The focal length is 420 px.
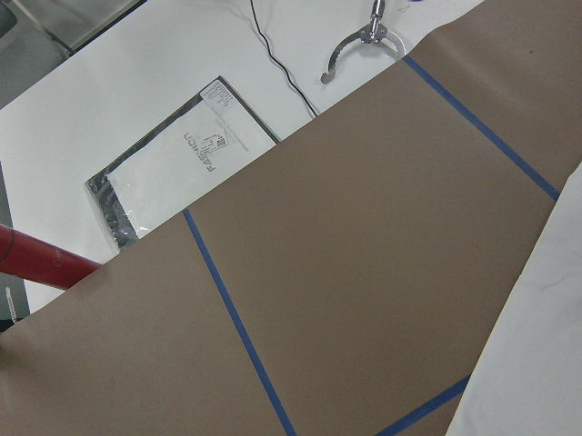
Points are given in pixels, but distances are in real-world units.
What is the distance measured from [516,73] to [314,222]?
33.1cm

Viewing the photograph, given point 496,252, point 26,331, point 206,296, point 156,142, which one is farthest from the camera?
point 156,142

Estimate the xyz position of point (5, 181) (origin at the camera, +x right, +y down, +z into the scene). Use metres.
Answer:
(-0.656, -0.091, 0.969)

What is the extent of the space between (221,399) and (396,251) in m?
0.283

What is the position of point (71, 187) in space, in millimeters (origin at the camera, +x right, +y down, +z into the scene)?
(-466, -70, 896)

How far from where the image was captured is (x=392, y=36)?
75.9cm

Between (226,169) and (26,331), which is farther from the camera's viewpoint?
(226,169)

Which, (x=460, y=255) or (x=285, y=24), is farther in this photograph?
(x=285, y=24)

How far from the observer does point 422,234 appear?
1.700ft

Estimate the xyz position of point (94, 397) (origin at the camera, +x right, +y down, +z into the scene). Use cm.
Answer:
(-27.0, 24.2, 57.8)

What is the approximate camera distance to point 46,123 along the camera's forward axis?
1003 mm

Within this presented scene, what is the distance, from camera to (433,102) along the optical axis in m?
0.580

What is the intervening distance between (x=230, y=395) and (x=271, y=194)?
271 millimetres

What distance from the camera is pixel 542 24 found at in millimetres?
572

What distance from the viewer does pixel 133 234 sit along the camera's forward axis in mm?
796

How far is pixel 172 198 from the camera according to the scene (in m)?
0.797

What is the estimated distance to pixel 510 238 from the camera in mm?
484

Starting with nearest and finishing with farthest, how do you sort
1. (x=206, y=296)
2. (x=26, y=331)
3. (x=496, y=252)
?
1. (x=496, y=252)
2. (x=206, y=296)
3. (x=26, y=331)

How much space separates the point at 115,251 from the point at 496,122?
0.672m

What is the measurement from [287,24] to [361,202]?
0.506 meters

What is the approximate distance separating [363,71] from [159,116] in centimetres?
42.8

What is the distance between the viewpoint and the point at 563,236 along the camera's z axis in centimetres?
46.6

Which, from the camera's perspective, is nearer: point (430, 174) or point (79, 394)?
point (430, 174)
